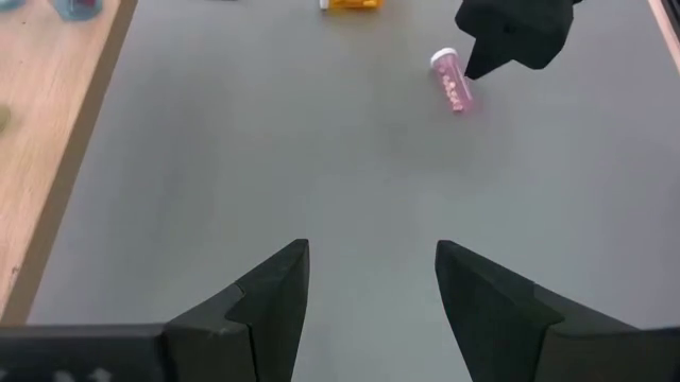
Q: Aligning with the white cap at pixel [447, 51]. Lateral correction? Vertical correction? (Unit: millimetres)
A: Move 103 millimetres right and 74 millimetres up.
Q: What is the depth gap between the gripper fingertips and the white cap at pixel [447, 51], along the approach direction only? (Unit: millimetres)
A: 308 millimetres forward.
